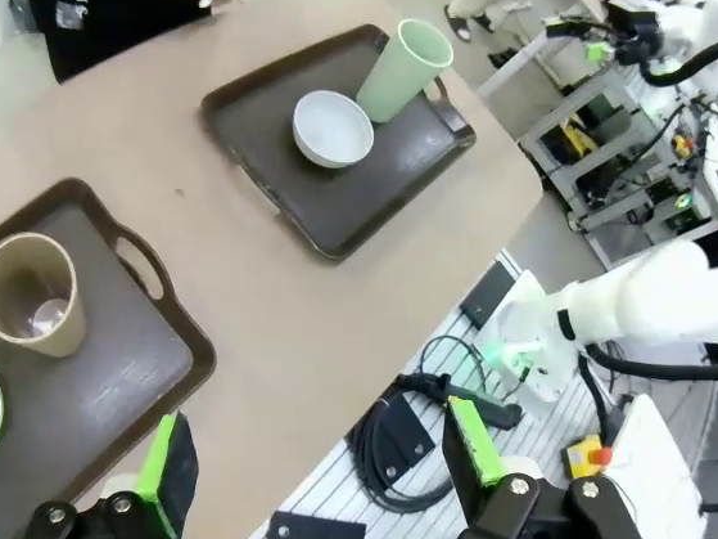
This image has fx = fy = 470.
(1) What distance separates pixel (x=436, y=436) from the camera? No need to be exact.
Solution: 750mm
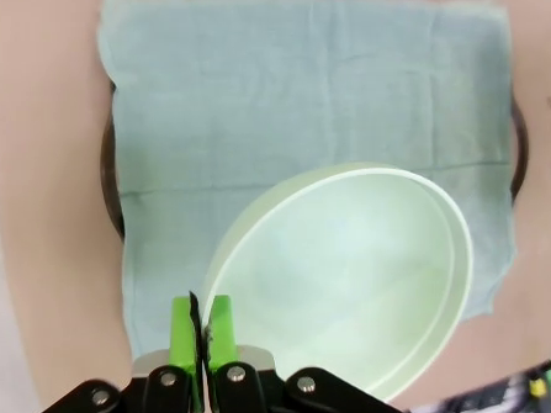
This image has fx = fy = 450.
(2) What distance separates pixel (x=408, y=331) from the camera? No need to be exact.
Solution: 192mm
